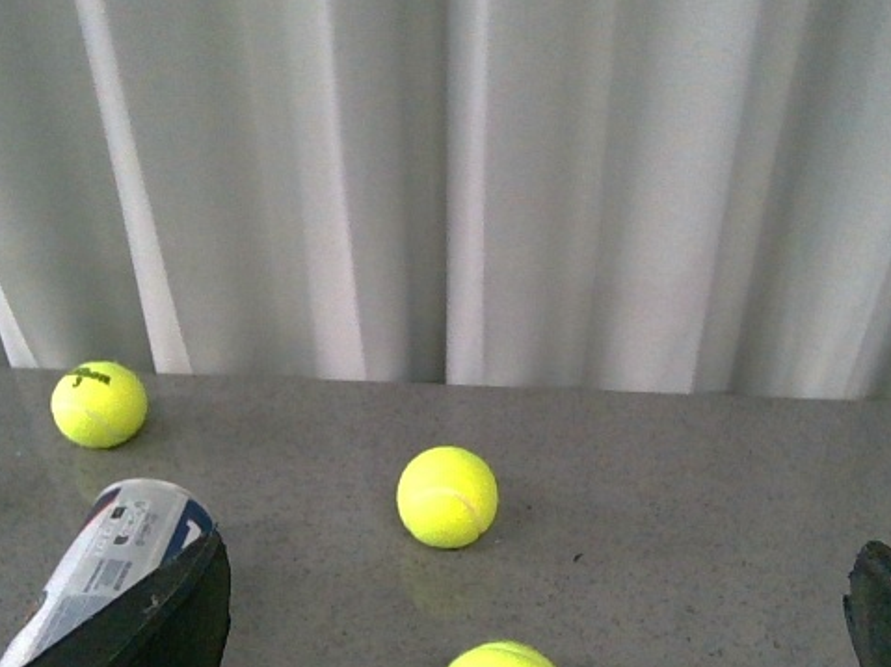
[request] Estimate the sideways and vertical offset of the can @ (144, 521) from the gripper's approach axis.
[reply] 192 millimeters left / 204 millimeters down
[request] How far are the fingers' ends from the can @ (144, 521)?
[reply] 375 millimeters
